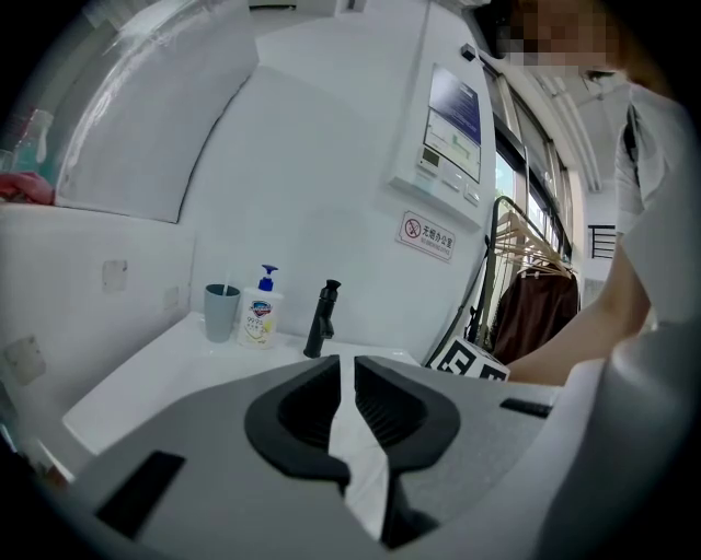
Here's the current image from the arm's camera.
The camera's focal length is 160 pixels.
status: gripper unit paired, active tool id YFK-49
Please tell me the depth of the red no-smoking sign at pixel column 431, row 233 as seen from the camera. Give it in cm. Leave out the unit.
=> 55.4
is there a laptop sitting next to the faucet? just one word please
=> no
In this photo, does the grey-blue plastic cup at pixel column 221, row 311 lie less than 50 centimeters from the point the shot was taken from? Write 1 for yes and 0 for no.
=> 1
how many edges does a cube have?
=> a cube has 12 edges.
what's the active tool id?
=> it's YFK-49
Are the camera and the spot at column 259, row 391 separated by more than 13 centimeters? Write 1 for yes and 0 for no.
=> 0
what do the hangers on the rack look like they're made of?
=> light-coloured wood
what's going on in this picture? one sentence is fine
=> a wide-angle view from a gripper shows a white sink area with a black faucet, a soap bottle and a cup, with a person and some hangers on a rack off to the right.
